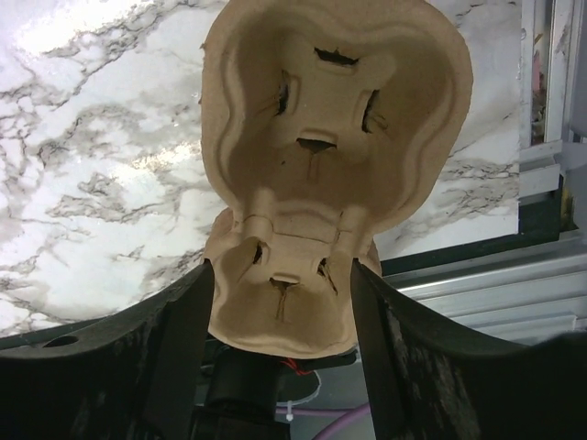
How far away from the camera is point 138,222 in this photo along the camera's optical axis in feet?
0.897

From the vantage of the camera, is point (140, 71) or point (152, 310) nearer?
point (152, 310)

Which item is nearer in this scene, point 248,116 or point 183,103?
point 248,116

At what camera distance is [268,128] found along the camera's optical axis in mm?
184

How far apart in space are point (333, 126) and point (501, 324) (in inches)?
9.84

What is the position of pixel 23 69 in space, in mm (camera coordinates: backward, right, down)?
(-211, -161, -90)

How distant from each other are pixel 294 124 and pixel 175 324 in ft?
0.409

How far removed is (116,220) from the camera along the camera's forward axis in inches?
10.76

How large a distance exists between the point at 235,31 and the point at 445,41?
7.5cm

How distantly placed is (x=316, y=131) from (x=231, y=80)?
0.062 metres

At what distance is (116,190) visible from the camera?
25.7 centimetres

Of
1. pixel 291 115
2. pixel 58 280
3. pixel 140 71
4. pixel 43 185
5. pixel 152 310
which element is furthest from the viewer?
pixel 58 280

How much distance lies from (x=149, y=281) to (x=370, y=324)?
0.255m

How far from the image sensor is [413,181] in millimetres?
161

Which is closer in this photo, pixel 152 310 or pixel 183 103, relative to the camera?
pixel 152 310

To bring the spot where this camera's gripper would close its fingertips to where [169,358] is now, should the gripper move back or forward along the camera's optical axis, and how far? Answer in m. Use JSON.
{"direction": "back", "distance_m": 0.056}

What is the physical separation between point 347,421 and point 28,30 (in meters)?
0.341

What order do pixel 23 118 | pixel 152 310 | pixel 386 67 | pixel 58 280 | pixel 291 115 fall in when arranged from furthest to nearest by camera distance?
pixel 58 280 → pixel 23 118 → pixel 291 115 → pixel 386 67 → pixel 152 310

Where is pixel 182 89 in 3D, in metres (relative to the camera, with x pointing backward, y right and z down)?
(-0.213, -0.067, -0.079)

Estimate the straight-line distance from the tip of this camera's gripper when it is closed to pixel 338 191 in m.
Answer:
0.054

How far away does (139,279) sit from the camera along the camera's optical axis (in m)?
0.309

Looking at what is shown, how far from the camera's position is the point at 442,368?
54 millimetres

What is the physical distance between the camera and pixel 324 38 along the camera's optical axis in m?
0.137

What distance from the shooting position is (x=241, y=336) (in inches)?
9.39

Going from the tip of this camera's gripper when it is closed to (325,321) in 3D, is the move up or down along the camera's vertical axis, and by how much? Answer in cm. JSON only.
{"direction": "down", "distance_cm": 4.5}

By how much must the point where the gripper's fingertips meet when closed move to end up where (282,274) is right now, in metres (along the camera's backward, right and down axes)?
(-0.100, -0.004, 0.017)

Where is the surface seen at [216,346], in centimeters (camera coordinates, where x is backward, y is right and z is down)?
(-33.5, -7.4, 11.6)
